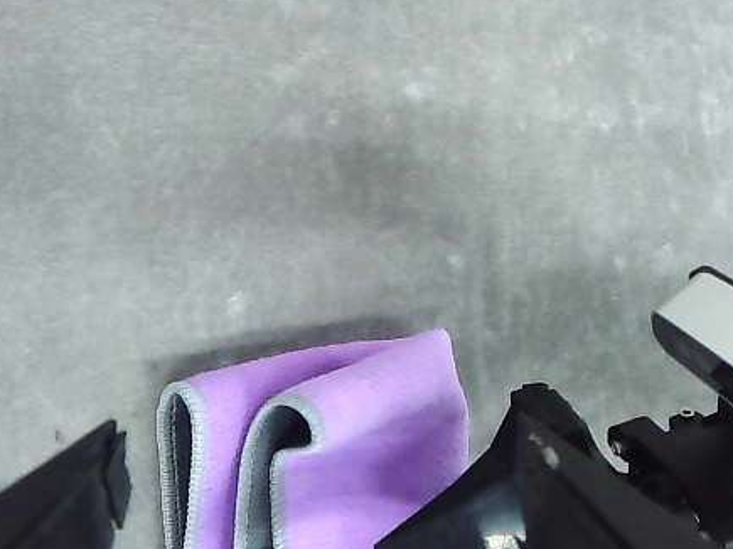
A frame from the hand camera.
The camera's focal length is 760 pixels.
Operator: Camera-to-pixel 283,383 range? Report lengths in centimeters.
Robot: 31 centimetres
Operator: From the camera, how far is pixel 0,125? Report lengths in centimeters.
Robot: 27 centimetres
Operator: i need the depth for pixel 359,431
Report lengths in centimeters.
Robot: 30 centimetres
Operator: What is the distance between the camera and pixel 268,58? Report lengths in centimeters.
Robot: 34 centimetres
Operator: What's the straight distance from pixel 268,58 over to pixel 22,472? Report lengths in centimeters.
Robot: 20 centimetres
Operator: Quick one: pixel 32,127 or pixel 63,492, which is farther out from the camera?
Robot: Pixel 32,127
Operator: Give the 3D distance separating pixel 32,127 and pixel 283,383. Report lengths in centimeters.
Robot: 14 centimetres
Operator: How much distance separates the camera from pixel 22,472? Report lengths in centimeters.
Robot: 27 centimetres
